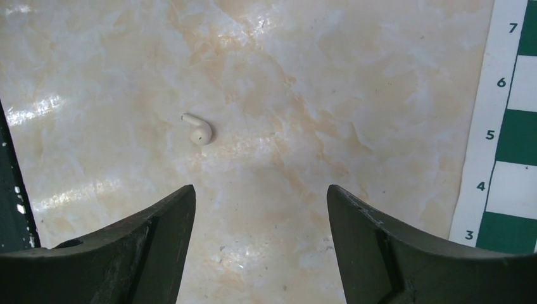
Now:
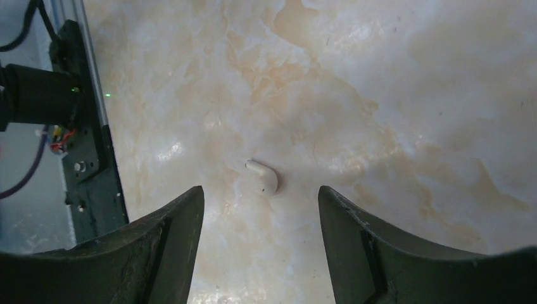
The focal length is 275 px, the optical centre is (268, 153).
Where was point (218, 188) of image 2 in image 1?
[149, 138]
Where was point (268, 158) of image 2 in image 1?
[203, 113]
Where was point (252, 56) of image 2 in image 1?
[194, 21]
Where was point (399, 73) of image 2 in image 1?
[311, 59]
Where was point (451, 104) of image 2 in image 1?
[340, 85]
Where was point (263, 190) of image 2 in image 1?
[197, 140]
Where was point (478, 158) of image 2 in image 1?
[352, 122]
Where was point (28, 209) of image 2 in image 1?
out of view
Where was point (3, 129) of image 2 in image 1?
out of view
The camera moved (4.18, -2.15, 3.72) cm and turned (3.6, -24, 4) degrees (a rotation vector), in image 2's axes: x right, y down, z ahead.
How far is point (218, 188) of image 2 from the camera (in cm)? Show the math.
Match in image 1: (149, 138)
Lens distortion: small
Without the rotation = (149, 138) rotated by (-3.6, 24, -4) degrees = (271, 160)
Disparity in x = 271 - 218 = 53 px
Pixels from centre = 271 - 268 = 3 px
Depth = (focal length · move right - pixels from centre · move ahead) / disparity = (275 · 4.18 - 3 · 3.72) / 53 = (1149.5 - 11.16) / 53 = 1138.34 / 53 = 21.5 cm
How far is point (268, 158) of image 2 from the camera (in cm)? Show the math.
Match in image 1: (203, 113)
Lens distortion: small
Without the rotation = (203, 113) rotated by (-3.6, 24, -4) degrees = (318, 132)
Disparity in x = 318 - 268 = 50 px
Pixels from centre = 318 - 268 = 50 px
Depth = (focal length · move right - pixels from centre · move ahead) / disparity = (275 · 4.18 - 50 · 3.72) / 50 = (1149.5 - 186) / 50 = 963.5 / 50 = 19.3 cm
